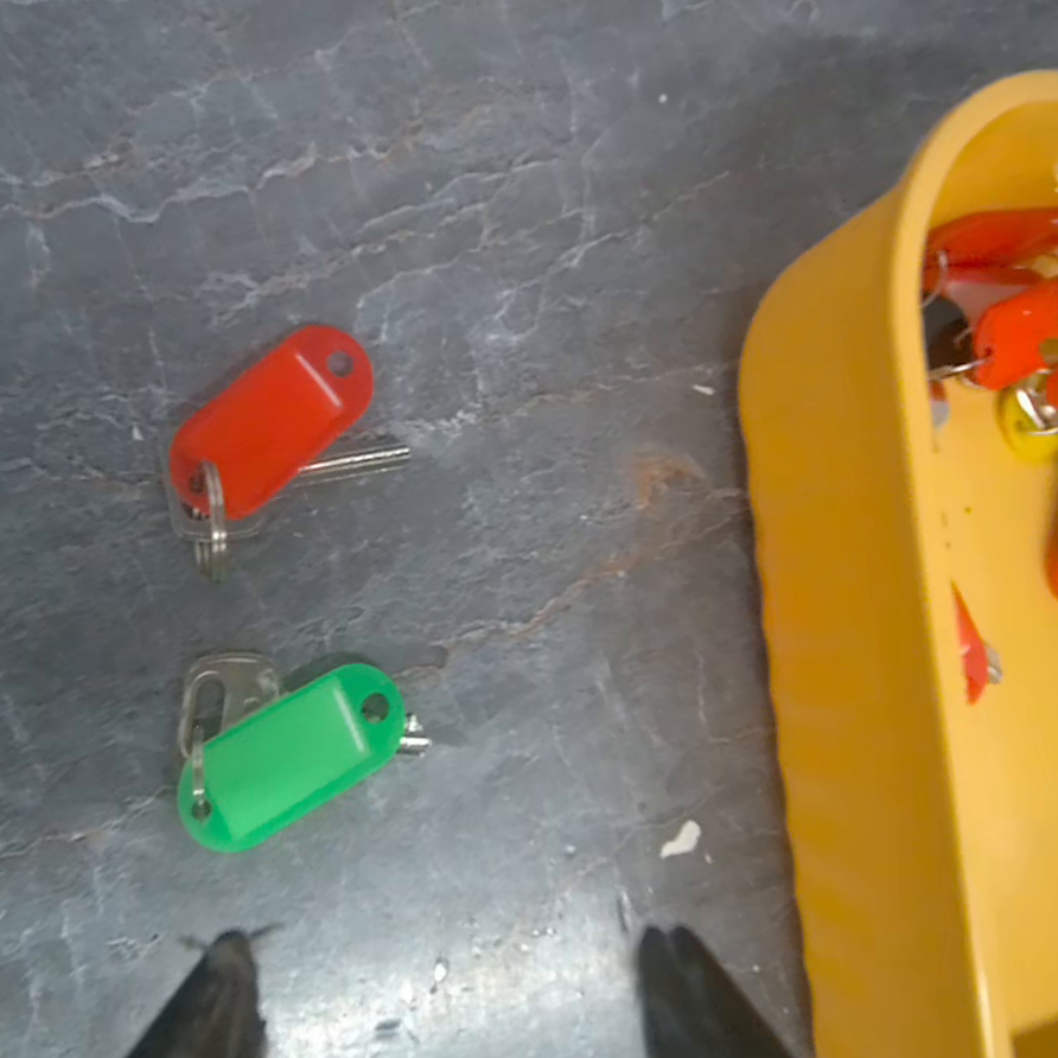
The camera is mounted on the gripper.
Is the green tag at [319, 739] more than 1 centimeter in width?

yes

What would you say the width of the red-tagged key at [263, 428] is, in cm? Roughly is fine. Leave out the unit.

2

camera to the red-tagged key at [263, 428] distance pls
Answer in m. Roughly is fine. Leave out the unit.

0.17

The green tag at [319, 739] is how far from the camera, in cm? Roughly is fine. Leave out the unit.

17

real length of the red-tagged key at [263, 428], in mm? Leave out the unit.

49

